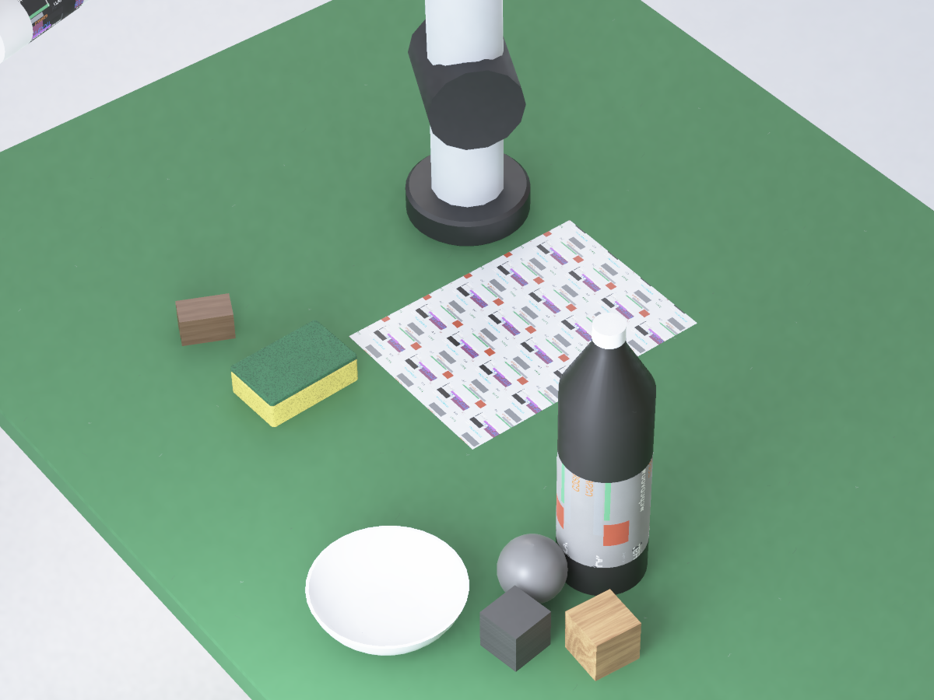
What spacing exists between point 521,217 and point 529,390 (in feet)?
0.83

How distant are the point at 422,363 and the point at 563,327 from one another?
0.511ft

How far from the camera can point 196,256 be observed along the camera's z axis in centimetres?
292.8

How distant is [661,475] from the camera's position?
2.68 meters

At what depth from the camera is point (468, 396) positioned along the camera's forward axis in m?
2.77

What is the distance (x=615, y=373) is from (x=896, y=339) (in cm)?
52.8

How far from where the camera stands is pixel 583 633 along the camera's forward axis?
2476 millimetres

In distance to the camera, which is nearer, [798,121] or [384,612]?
[384,612]

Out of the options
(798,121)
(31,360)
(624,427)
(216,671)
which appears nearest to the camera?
(624,427)

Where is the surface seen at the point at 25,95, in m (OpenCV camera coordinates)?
(-0.684, -0.395, 4.215)

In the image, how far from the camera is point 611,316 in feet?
7.86

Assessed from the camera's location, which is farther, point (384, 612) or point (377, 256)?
point (377, 256)

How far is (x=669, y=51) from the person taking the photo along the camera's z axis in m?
3.18

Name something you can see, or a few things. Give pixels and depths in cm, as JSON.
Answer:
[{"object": "bowl", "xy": [387, 589], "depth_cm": 257.4}, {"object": "sponge", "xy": [294, 372], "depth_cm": 274.3}]

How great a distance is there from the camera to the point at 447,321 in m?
2.85

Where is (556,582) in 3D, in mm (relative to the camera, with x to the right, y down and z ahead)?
(84, 216, 2529)

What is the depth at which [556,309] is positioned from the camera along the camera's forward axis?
2860 millimetres

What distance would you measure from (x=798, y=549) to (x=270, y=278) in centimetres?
65.9
